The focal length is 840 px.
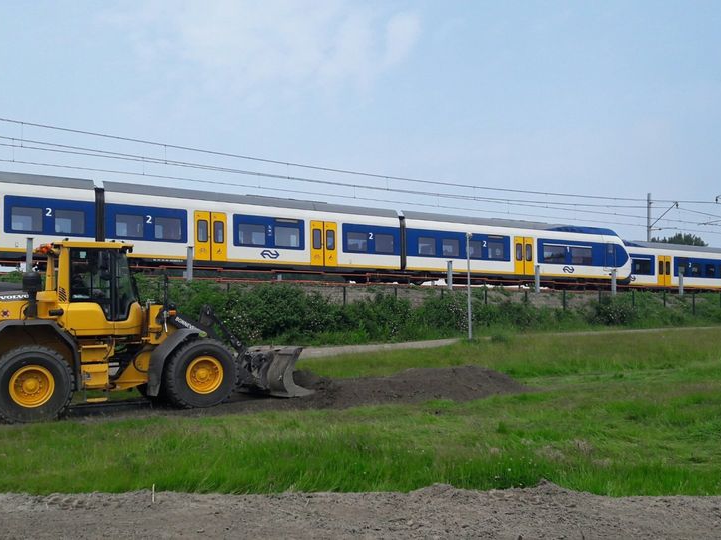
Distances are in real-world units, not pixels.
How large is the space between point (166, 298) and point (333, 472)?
6.79 m

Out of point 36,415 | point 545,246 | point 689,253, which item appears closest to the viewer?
point 36,415

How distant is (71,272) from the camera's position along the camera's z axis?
45.2 feet

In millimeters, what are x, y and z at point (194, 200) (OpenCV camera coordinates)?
(-5669, -2383, 29027)

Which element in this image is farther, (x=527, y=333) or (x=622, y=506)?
(x=527, y=333)

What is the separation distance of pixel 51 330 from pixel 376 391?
5607mm

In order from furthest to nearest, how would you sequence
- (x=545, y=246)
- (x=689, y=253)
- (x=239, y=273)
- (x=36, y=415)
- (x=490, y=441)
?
(x=689, y=253) > (x=545, y=246) > (x=239, y=273) > (x=36, y=415) > (x=490, y=441)

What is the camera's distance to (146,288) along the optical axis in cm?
2495

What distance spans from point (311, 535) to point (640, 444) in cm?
574

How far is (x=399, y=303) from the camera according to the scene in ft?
98.0

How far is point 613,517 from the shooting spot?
21.6 ft

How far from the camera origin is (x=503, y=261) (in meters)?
37.0

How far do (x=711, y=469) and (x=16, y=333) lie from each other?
1030 cm

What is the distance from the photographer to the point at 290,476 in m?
8.10

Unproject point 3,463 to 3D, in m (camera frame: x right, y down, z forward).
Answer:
(-3.78, 2.05, 9.06)

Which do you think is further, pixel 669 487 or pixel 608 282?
pixel 608 282

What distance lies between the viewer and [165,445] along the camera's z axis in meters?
9.75

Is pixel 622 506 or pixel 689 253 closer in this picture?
pixel 622 506

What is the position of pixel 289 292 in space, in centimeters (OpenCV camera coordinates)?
(-225, 72, 2698)

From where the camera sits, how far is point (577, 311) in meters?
35.6

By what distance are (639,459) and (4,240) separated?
21489 mm

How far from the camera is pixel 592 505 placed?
22.6 ft

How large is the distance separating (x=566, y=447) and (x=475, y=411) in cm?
383
